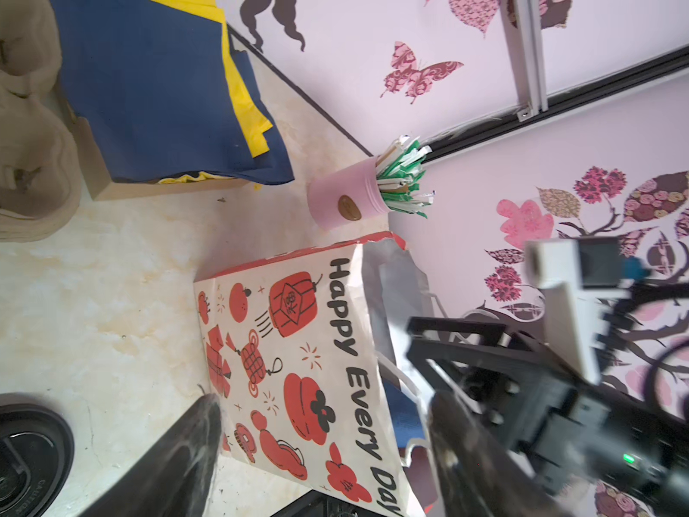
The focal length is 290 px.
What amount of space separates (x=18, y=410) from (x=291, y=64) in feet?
2.136

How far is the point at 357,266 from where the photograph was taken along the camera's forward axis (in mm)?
213

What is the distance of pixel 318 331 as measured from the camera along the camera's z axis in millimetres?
227

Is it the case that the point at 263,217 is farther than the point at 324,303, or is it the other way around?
the point at 263,217

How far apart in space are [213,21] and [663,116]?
2.941 ft

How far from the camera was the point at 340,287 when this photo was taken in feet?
0.701

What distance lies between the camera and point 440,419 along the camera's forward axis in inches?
3.58

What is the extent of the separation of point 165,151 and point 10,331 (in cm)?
20.2

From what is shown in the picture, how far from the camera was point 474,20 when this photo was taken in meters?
0.560

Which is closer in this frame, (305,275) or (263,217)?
(305,275)

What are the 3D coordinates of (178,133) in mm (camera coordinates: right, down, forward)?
(-195, -136, 317)

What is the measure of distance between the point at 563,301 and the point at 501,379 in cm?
6.4

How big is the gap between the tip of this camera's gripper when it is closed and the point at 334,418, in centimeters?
14.6

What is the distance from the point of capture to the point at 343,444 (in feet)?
0.736

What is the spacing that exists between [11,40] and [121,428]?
35.0 cm

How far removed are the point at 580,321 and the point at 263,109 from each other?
0.434 meters

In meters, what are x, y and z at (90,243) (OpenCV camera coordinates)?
(-0.262, -0.014, 0.277)

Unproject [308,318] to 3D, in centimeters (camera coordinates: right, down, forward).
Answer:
(-3.0, 4.5, 23.3)

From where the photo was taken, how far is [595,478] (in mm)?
201

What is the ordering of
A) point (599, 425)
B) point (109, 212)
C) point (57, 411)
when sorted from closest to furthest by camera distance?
point (599, 425)
point (57, 411)
point (109, 212)

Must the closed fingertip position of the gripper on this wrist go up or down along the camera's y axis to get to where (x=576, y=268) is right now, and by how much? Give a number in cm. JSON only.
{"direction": "up", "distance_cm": 4.1}

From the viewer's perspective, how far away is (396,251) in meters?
0.310

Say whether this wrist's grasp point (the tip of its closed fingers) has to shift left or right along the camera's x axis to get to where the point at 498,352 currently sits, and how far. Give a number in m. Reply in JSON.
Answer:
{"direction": "right", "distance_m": 0.106}

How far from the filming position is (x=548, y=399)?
18.3 centimetres

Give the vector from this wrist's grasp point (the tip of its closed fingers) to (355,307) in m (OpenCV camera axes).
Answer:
(0.015, -0.015, 0.111)

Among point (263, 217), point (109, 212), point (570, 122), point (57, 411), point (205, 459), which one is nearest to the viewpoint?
point (205, 459)
